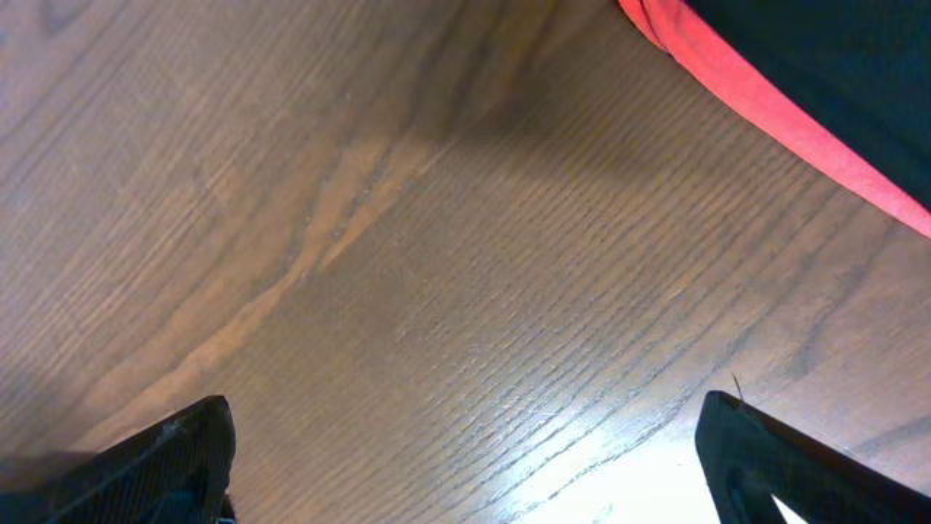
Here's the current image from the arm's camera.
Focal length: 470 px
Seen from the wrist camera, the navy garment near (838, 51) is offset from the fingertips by 14.9 centimeters right.
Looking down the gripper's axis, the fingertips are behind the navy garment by 13.2 centimeters.
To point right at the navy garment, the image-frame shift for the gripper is up.
